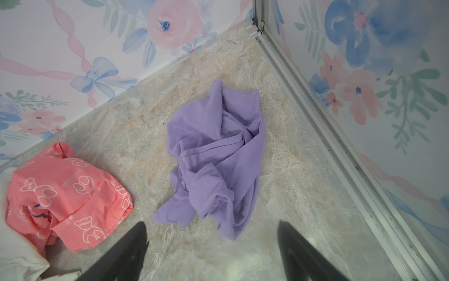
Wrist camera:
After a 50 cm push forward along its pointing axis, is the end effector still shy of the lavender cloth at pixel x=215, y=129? No
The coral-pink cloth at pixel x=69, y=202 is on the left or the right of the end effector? left
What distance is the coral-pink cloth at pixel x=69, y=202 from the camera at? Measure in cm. 34.7
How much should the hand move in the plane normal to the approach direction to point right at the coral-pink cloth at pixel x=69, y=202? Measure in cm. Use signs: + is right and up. -31.4, -18.4
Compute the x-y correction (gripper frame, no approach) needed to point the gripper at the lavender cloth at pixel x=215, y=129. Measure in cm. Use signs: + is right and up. 0.9, -3.7
